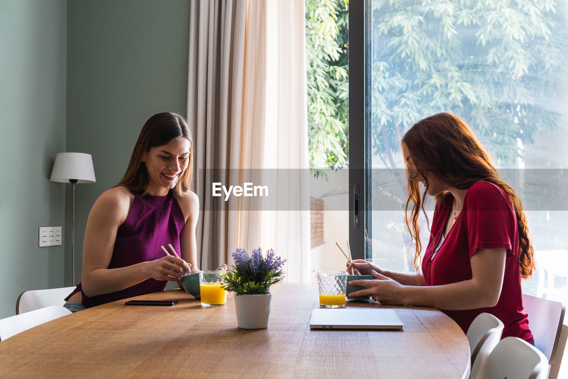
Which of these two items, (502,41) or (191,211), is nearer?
(191,211)

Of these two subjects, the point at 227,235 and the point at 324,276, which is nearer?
the point at 324,276

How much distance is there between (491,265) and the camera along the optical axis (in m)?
1.32

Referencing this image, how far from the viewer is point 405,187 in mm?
2828

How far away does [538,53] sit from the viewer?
263 cm

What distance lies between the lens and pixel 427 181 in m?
1.60

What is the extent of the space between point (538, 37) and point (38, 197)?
9.66 ft

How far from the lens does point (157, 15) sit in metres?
3.09

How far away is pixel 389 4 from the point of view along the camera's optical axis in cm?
288

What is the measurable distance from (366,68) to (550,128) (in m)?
1.07

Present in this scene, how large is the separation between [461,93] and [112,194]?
201cm

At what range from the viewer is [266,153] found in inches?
115

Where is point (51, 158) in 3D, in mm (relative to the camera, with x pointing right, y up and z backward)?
(-1408, 185, -2920)

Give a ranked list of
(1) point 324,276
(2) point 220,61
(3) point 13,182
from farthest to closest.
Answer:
(2) point 220,61
(3) point 13,182
(1) point 324,276

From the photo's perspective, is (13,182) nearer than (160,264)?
No

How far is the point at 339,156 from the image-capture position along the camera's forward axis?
213 inches

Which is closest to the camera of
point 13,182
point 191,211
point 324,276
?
point 324,276

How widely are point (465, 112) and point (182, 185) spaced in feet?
5.51

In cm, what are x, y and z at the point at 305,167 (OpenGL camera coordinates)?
(13, 13, -287)

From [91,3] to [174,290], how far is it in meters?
2.25

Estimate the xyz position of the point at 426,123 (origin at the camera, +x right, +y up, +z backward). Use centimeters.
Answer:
(47, 22, -159)

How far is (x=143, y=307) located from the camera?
4.46 feet

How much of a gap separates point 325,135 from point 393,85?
7.90ft
